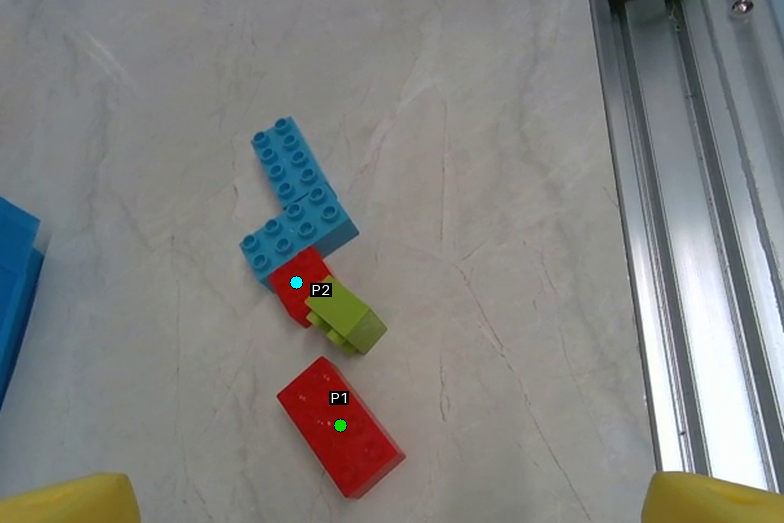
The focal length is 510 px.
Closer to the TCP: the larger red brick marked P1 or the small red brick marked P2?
larger red brick
